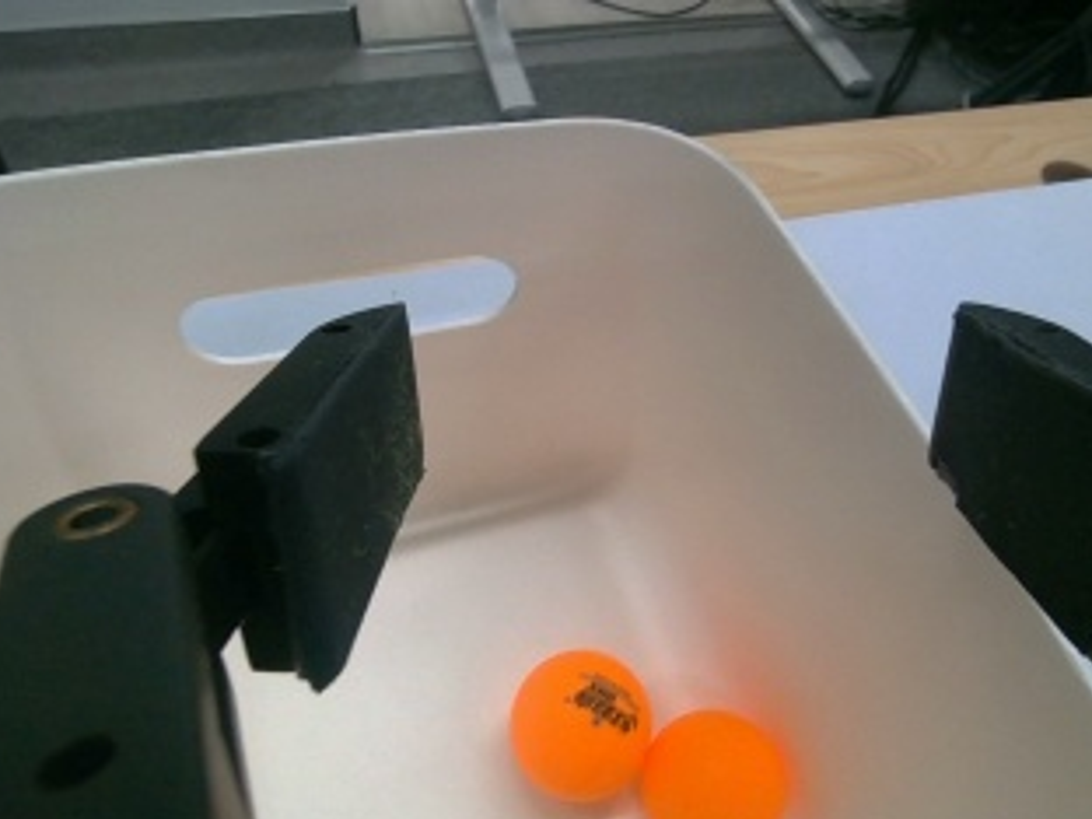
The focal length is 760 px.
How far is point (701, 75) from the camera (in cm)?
171.5
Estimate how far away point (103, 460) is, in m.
0.193
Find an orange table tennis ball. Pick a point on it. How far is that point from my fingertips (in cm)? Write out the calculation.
Where the fingertips would meet: at (662, 387), depth: about 10.8 cm
Orange table tennis ball: at (582, 708), depth: about 22.0 cm
Forward = object depth - fingertip depth = 22.0 - 10.8 = 11.2 cm
Right of the fingertips: about -1.8 cm
Down from the fingertips: about 8.8 cm
Distance = sqrt(forward^2 + right^2 + down^2) = sqrt(11.2^2 + (-1.8)^2 + 8.8^2) = 14.4 cm
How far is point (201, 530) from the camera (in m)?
0.076
